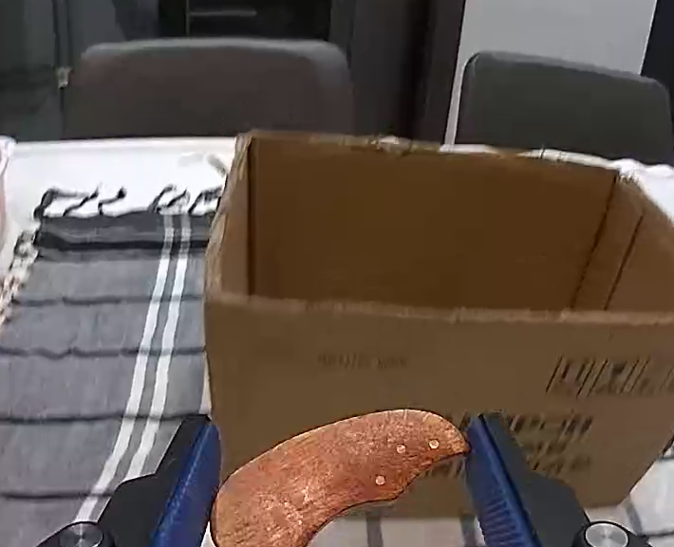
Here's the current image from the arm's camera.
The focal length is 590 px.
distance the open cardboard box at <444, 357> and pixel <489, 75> Approx. 65.0 cm.
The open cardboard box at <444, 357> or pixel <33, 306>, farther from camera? Pixel <33, 306>.
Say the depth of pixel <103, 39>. Approx. 144.7 cm.
